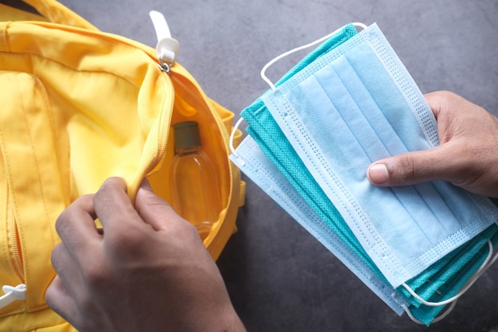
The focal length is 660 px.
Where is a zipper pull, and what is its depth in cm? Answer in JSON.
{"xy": [164, 41], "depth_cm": 48.4}
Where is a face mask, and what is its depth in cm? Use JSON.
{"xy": [308, 217], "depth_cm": 50.1}
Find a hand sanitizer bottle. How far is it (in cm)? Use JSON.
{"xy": [193, 180], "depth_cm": 54.0}
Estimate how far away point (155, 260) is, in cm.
40.9
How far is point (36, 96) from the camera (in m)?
0.51
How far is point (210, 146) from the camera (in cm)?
54.4
